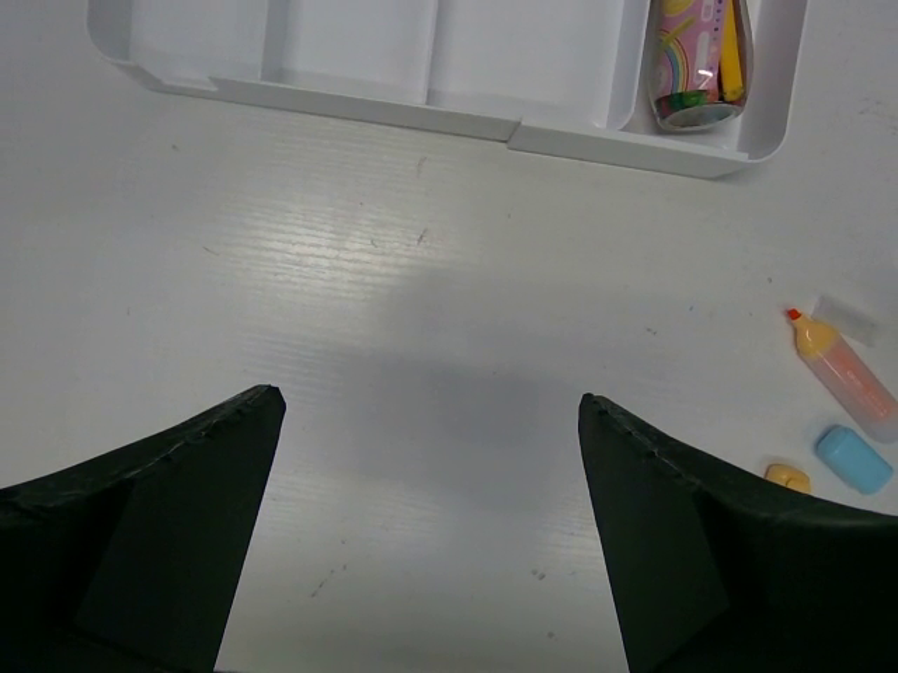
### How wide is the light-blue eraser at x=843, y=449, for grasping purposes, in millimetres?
24 mm

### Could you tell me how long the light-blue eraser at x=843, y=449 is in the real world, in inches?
About 2 in, I think.

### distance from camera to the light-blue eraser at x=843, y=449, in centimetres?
Somewhere near 32 cm.

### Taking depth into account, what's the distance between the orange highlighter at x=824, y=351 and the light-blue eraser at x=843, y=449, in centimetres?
Estimated: 6 cm.

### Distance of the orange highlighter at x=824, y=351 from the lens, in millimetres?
Approximately 316 mm.

